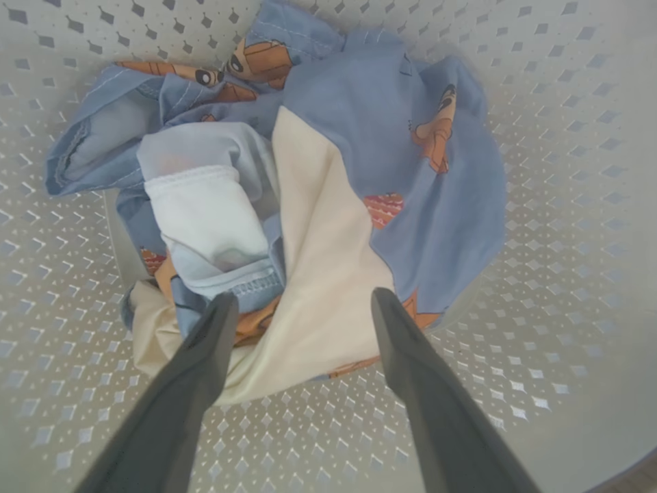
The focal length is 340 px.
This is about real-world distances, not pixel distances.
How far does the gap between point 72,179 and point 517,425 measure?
0.754 ft

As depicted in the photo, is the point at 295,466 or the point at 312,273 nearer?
the point at 312,273

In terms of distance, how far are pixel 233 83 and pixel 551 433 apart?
211 millimetres

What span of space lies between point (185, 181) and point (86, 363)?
11.4cm

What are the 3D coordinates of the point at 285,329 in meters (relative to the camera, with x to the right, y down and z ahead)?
(-0.015, 0.029, 0.121)

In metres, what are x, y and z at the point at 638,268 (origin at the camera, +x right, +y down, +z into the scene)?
(0.138, 0.010, 0.153)

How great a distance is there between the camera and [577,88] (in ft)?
0.524

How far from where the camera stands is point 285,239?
4.78 inches

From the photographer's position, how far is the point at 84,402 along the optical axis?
0.504ft

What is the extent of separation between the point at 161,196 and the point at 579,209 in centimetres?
19.7

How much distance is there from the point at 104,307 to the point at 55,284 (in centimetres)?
3.5

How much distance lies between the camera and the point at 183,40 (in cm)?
14.9

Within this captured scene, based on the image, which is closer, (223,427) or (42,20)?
(42,20)

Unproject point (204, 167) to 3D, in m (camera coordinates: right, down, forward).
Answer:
(-0.045, -0.028, 0.118)

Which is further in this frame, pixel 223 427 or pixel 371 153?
pixel 223 427

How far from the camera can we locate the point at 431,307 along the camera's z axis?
0.508 feet

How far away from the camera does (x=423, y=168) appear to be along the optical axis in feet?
0.475

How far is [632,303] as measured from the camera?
155 millimetres

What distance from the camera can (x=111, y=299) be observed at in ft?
0.619

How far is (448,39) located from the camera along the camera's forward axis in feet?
0.603

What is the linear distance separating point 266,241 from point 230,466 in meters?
0.113
